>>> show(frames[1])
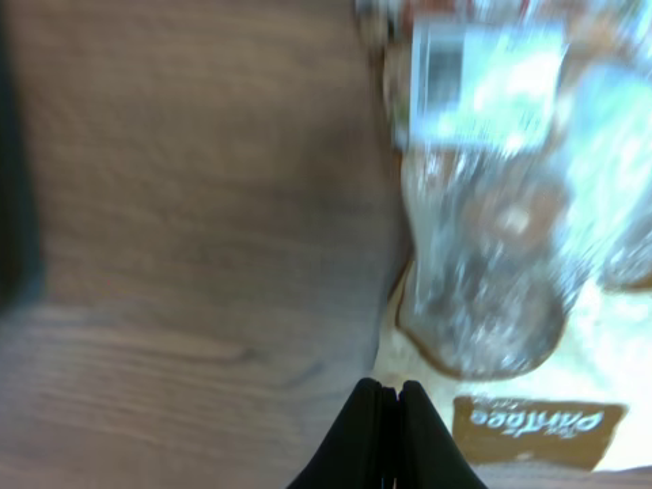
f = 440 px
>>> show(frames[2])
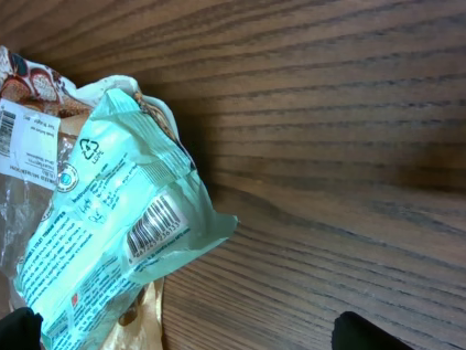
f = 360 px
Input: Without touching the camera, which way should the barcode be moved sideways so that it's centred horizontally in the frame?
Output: Right
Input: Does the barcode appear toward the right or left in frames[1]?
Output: Right
